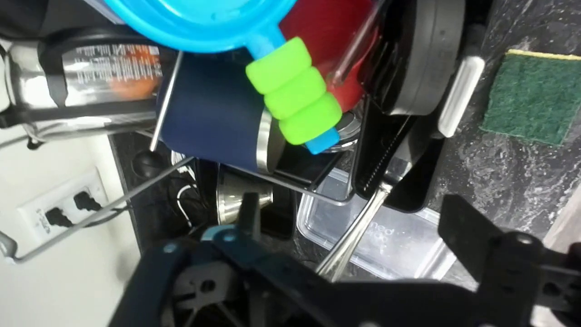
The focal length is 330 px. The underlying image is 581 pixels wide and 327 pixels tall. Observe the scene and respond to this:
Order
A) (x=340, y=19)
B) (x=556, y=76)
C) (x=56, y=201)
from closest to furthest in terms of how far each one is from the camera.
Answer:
(x=340, y=19) → (x=556, y=76) → (x=56, y=201)

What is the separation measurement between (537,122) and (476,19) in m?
0.200

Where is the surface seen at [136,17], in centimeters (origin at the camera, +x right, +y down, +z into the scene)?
(-7.8, -7.5, 16.9)

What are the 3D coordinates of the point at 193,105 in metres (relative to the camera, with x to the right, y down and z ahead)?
(-0.077, -0.048, 0.264)

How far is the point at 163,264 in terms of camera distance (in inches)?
3.89

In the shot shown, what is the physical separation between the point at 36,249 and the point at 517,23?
2.165 feet

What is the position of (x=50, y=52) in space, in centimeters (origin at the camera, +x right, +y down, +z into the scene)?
(-19.4, -9.1, 26.9)

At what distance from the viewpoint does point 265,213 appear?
57.4 cm

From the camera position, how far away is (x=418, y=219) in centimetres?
45.7

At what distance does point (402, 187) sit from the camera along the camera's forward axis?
0.280 meters

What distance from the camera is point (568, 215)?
1.191 feet

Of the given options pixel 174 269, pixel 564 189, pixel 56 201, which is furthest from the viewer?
pixel 56 201

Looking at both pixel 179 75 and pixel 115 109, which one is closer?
pixel 179 75

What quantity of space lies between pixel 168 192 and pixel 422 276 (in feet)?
1.588

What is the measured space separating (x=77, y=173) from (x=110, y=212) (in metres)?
0.095

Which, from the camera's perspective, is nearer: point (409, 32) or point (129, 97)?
point (409, 32)

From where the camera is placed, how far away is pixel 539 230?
0.386 m

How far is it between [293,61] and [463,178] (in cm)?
31.3

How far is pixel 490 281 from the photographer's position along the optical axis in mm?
87

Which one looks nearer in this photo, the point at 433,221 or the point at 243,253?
the point at 243,253

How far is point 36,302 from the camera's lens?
0.515 meters

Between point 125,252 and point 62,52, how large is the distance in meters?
0.485

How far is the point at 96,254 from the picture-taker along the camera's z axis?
0.591 m
